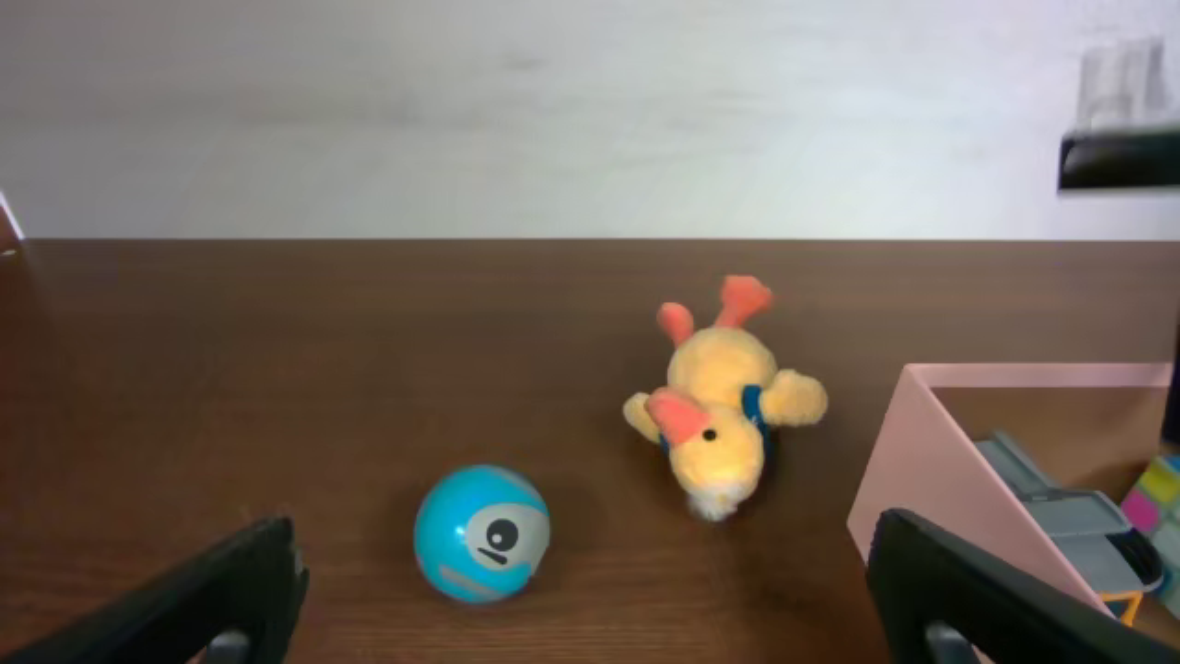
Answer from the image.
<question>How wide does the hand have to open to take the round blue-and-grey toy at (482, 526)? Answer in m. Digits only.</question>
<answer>0.056</answer>
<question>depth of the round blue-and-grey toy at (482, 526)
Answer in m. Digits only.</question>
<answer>0.243</answer>
